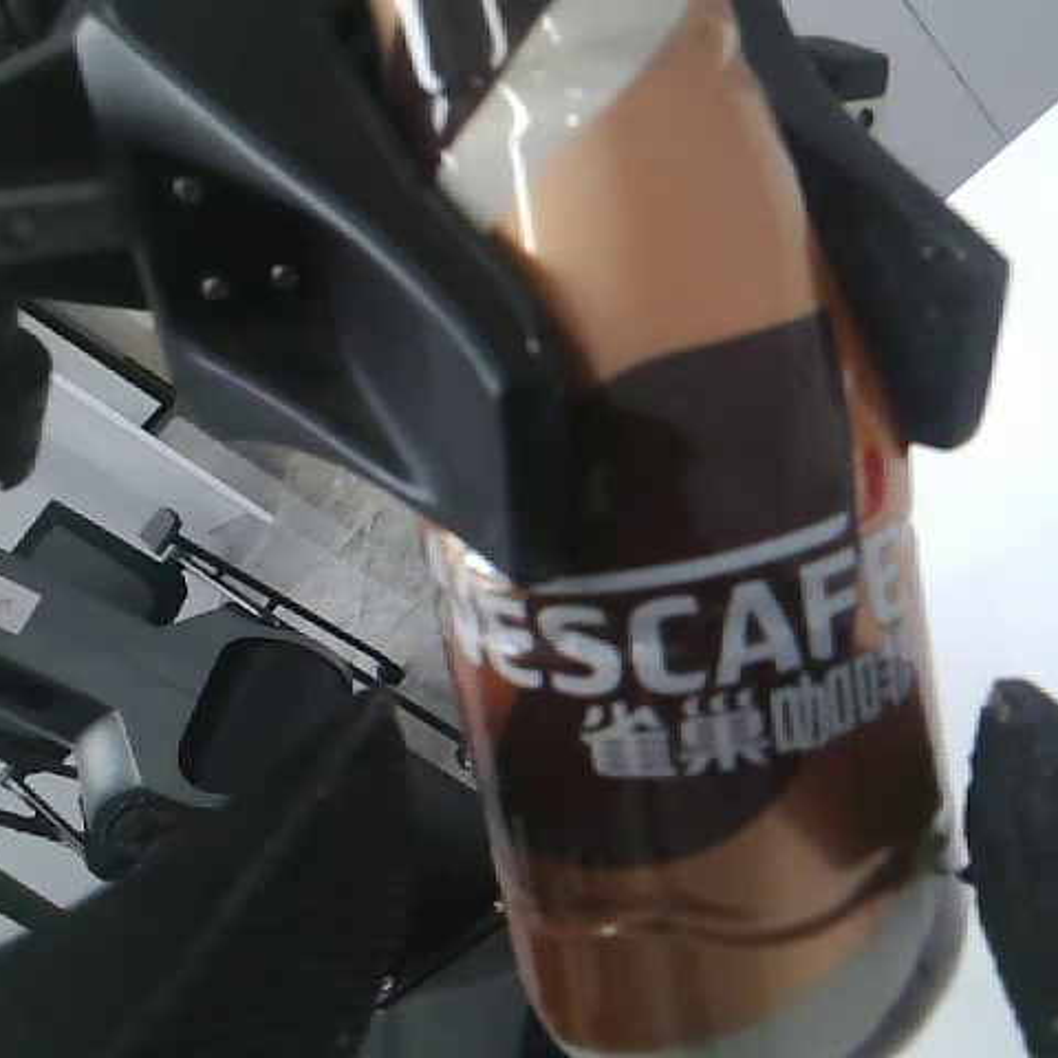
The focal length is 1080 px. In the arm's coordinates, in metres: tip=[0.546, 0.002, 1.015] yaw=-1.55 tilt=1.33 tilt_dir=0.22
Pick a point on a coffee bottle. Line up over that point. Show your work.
Coffee bottle: at (699, 717)
Spot straight below the gripper: (680, 714)
Offset right in the image ≈ 0.010 m
Offset up in the image ≈ -0.009 m
Image right, in the arm's axes = (cos(yaw), sin(yaw)) = (cos(-1.55), sin(-1.55)) = (0.021, -1.000)
Image up, in the arm's axes = (-sin(yaw), cos(yaw)) = (1.000, 0.021)
Move = offset right × image right + offset up × image up = 0.010 × (0.021, -1.000) + (-0.009) × (1.000, 0.021) = (-0.009, -0.010) m
Target = tip + move = (0.546, 0.002) + (-0.009, -0.010) = (0.537, -0.008) m
Distance to move = √((-0.009)² + (-0.010)²) = 0.013 m
Lined up before moving (within 0.02 m)? 0.013 < 0.02, so yes
